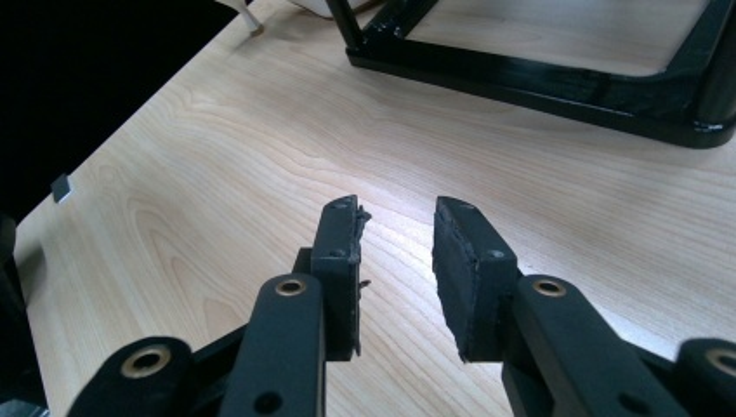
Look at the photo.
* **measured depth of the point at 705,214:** 168 mm
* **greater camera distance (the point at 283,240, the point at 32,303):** the point at 32,303
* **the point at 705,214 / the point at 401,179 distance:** 152 mm
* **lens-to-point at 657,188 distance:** 182 mm
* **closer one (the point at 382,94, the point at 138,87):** the point at 382,94
